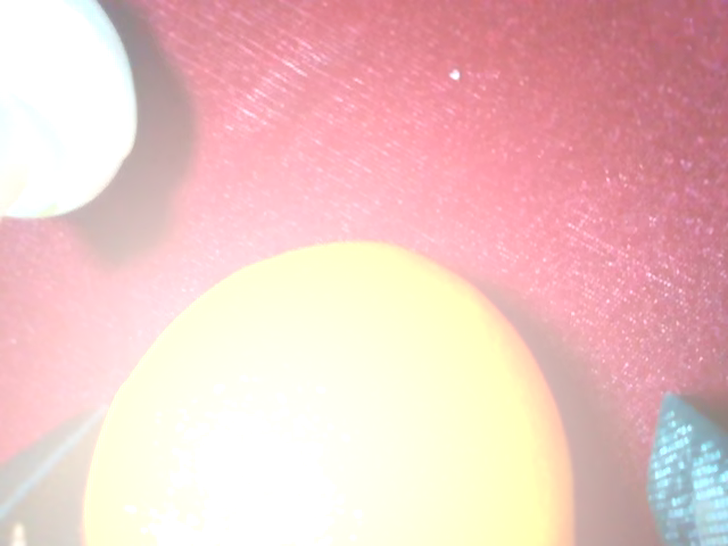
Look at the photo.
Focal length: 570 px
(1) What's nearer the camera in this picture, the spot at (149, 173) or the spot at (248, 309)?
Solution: The spot at (248, 309)
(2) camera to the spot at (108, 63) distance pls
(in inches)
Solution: 4.3 inches
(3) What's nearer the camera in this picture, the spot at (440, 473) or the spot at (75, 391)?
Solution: The spot at (440, 473)
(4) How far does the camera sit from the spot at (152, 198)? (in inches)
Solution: 5.3 inches
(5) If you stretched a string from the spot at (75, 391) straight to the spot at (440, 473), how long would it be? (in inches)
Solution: 4.6 inches
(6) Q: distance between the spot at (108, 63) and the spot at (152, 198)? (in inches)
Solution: 1.3 inches
